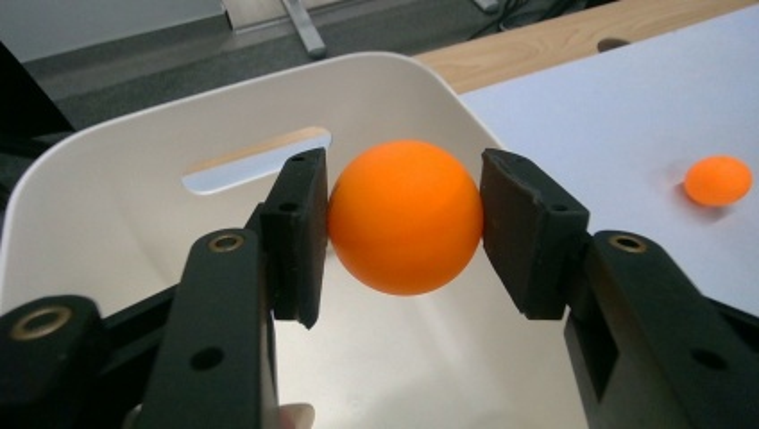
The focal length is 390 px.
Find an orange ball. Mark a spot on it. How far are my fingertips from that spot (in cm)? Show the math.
Where the fingertips would meet: pixel (396, 197), depth ≈ 10.8 cm
Orange ball: pixel (407, 215), depth ≈ 10.0 cm
Forward = object depth - fingertip depth = 10.0 - 10.8 = -0.8 cm
Right of the fingertips ≈ 0.2 cm
Down from the fingertips ≈ 0.5 cm
Total distance = sqrt(forward^2 + right^2 + down^2) = sqrt((-0.8)^2 + 0.2^2 + 0.5^2) = 1.0 cm
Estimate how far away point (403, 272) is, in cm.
10.5
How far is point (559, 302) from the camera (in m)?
0.09
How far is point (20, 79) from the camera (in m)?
1.07
